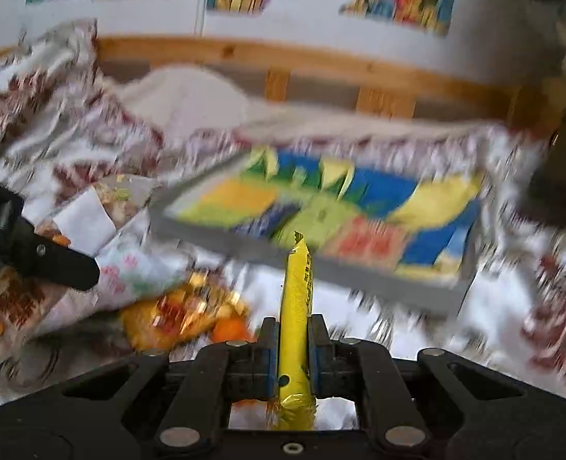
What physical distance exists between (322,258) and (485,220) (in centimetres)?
25.3

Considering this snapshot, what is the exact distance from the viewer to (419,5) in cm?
67.1

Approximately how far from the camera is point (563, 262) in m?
0.35

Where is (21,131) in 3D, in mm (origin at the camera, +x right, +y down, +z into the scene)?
(-434, -164, 514)

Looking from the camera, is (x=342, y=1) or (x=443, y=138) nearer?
(x=443, y=138)

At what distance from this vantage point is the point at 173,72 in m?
0.69

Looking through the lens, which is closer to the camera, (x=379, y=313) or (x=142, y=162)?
(x=379, y=313)

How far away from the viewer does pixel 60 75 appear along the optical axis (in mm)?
583

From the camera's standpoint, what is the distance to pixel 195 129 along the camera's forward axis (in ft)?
2.13

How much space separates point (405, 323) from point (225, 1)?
742 mm

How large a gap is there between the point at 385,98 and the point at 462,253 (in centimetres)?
44.5

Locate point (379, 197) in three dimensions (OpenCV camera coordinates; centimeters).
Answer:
(13.4, -4.5, 52.5)

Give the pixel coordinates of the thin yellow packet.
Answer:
(297, 316)

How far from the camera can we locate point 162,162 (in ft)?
1.84

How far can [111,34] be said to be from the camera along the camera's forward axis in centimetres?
73.7

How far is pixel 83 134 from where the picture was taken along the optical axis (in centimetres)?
54.7

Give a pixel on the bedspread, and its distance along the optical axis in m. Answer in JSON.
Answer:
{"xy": [546, 316], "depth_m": 0.314}

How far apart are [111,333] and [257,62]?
2.004ft

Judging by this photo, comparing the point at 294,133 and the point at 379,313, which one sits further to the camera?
the point at 294,133
